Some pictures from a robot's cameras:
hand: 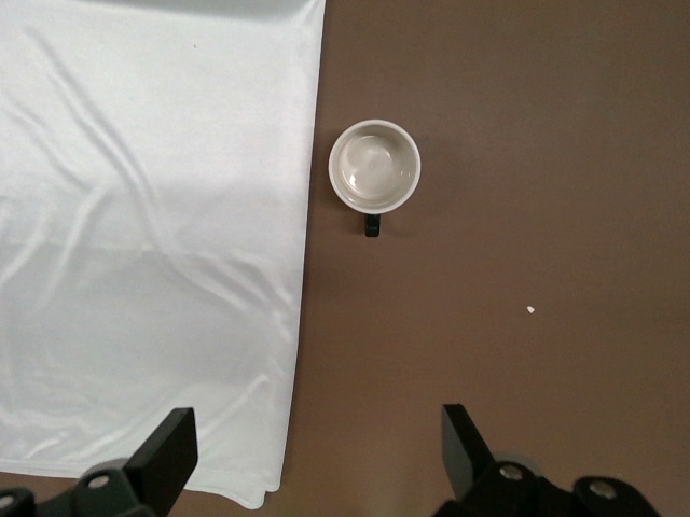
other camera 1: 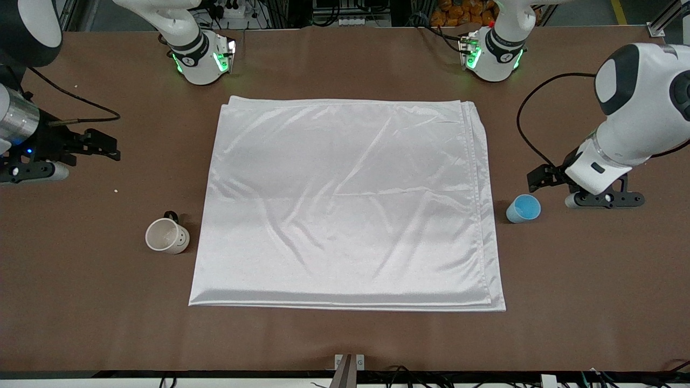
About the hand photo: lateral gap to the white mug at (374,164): 47 mm right.
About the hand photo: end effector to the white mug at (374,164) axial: 362 mm.
